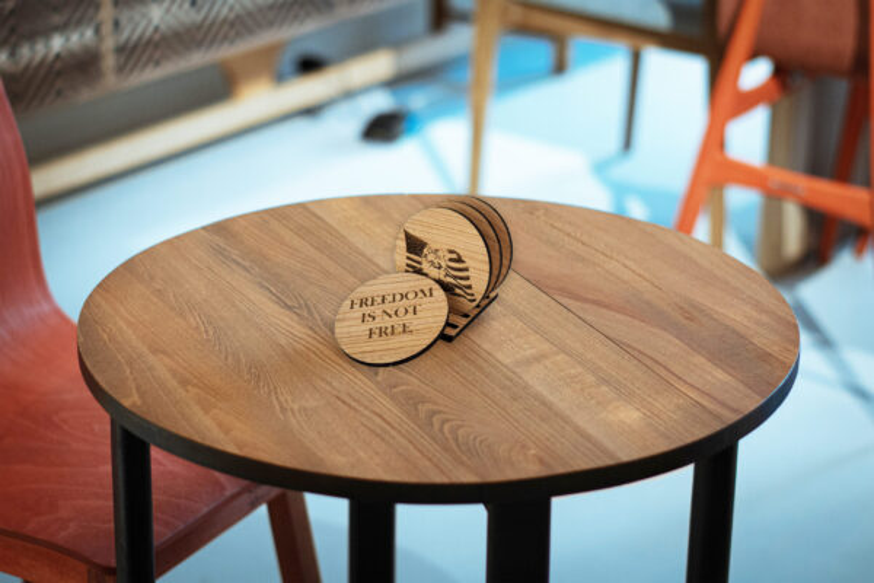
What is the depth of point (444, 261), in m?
1.631
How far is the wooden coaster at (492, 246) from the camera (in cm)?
163.5
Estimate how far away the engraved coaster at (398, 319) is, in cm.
161.6
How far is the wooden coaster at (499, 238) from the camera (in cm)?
165.7
